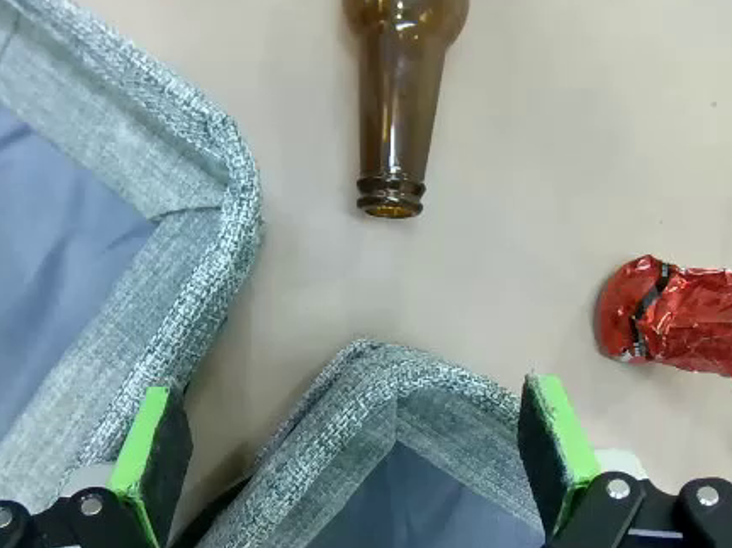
### how far away is the crushed red can seen at 727,336 from the camera in this shot
[A] 20 centimetres
[B] 10 centimetres
A

### how far away is the spot at pixel 432,95 from the camera in this shot
[A] 49 centimetres
[B] 24 centimetres
[C] 12 centimetres
[D] 6 centimetres
B

### how far away is the spot at pixel 50,190 from the camera in this shot
[A] 23 centimetres
[B] 12 centimetres
A

### how far away is the spot at pixel 287,100 from the camera in this shot
[A] 13 centimetres
[B] 26 centimetres
B

### how far away is the spot at pixel 282,38 from the camera in this shot
[A] 14 centimetres
[B] 7 centimetres
[C] 26 centimetres
C

### how far away is the spot at pixel 408,219 from the camera in this shot
[A] 9 centimetres
[B] 27 centimetres
[C] 19 centimetres
[D] 13 centimetres
B

### Guess how far the spot at pixel 595,533 is from the lens.
[A] 9 centimetres
[B] 5 centimetres
[C] 2 centimetres
[D] 1 centimetre
A

